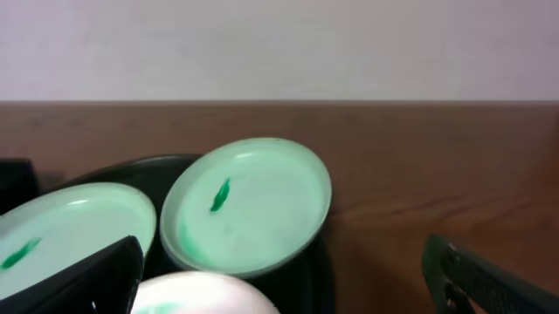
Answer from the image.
**In the approach direction, what's the distance between the fingertips and the back plate near (249, 205)? No need to be exact.**
204mm

**Figure out whether the back plate near (249, 205) lies left or right of the hand.**
left

